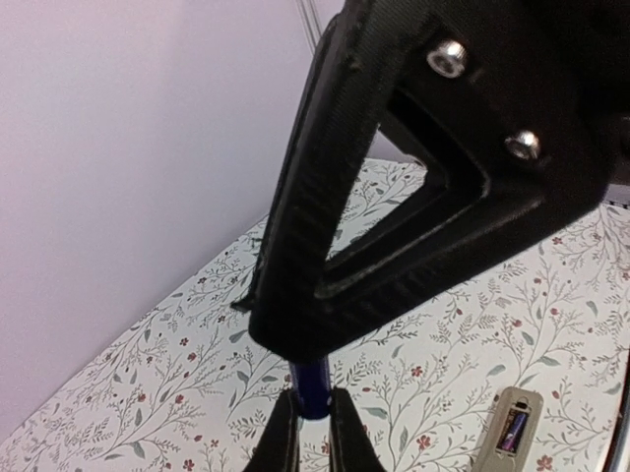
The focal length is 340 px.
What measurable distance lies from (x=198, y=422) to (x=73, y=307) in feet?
1.053

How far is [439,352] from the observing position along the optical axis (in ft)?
1.205

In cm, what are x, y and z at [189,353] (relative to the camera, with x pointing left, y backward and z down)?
(19.2, -47.7, 19.0)

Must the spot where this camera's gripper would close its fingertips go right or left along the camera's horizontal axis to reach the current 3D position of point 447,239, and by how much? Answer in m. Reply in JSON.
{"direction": "right", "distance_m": 0.026}

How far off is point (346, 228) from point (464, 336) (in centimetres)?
31.0

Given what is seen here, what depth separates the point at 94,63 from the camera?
0.424 meters

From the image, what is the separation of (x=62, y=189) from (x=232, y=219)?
357 mm

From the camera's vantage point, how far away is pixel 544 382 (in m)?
0.286

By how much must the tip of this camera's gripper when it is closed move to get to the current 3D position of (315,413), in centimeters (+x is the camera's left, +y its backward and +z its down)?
(0.0, 1.1, -0.2)

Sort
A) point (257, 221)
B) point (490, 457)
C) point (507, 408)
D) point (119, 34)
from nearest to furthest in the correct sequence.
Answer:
point (490, 457)
point (507, 408)
point (119, 34)
point (257, 221)

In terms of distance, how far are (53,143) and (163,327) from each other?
36.8cm

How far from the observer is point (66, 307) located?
0.476 meters

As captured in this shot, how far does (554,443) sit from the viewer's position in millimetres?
230

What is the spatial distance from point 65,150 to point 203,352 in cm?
39.4

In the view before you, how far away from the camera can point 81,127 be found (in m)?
0.441

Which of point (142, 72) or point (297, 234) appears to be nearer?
point (297, 234)

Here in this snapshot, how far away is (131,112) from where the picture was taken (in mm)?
498

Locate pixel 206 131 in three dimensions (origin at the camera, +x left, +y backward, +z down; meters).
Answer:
(0.207, -0.613, -0.196)

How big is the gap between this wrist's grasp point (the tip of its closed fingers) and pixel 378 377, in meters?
0.309

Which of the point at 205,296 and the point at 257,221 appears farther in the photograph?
the point at 257,221

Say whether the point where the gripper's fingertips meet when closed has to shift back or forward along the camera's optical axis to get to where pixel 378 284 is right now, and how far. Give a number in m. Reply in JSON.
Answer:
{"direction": "back", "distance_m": 0.029}

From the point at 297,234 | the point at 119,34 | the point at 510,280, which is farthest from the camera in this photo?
the point at 119,34

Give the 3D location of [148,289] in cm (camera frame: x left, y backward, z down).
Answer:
(31.8, -59.2, 11.2)

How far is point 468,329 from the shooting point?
0.378 meters

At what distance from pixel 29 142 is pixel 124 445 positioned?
47.8 centimetres

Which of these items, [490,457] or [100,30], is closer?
[490,457]

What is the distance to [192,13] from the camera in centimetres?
51.9
